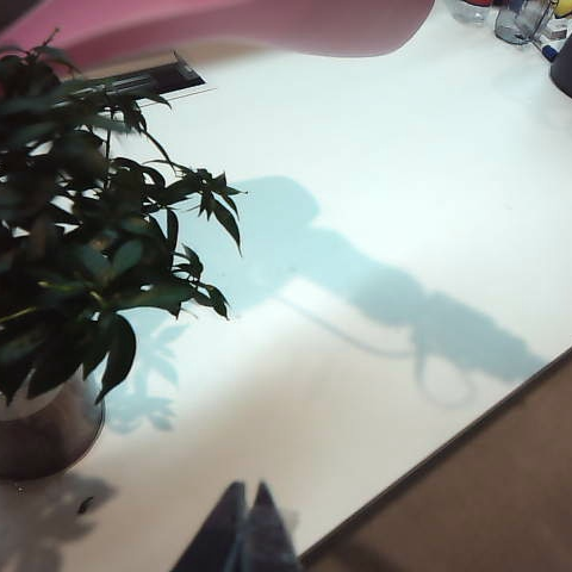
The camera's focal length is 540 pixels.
how far is the plant at (39, 241) away from the gripper tips
(in metres) 0.199 m
